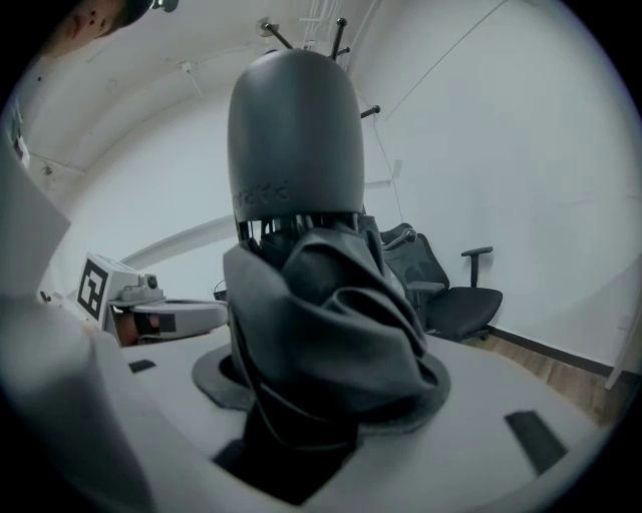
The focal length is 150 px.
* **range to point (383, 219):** 1401 mm
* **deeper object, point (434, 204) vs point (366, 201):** Point (366, 201)
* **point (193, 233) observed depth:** 1172 mm
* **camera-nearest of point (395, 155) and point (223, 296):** Point (223, 296)
